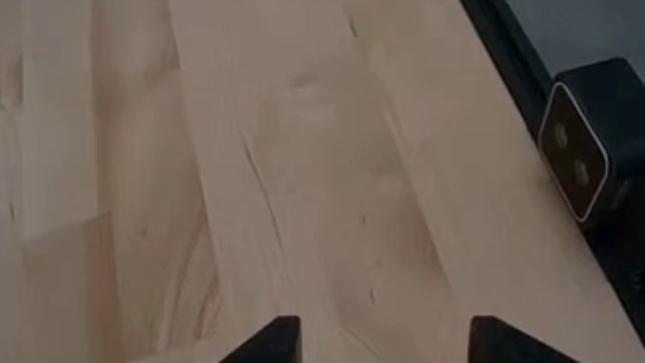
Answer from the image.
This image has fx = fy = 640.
> What's the depth of point column 395, row 105 in this frame?
0.317 m
> What's the depth of point column 121, row 214 in this frame?
0.314 m
> What's the depth of point column 361, row 72 in this frame?
0.334 m
> What's the depth of point column 83, row 300 in this frame?
0.291 m
